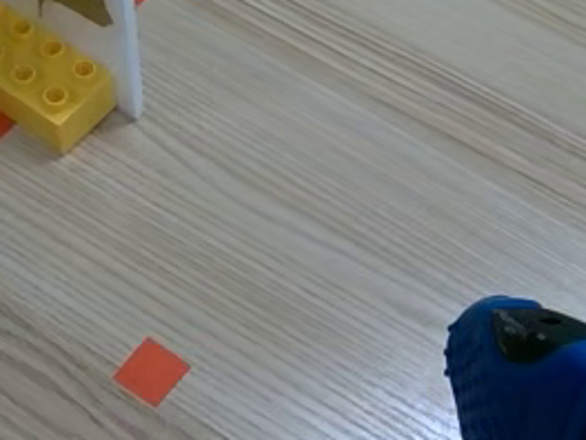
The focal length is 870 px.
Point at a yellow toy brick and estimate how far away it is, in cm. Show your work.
Location: (14, 63)
Edge pixels: (1, 110), (52, 35)
Apparent size = √((52 - 1)² + (110 - 35)²) = 91 px
Actual size ≈ 3.5 cm
Distance = focal length × actual size / apparent size = 870 × 3.5 / 91 = 33.5 cm
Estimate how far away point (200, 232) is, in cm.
33.3
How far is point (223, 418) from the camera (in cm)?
29.9
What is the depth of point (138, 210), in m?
0.34
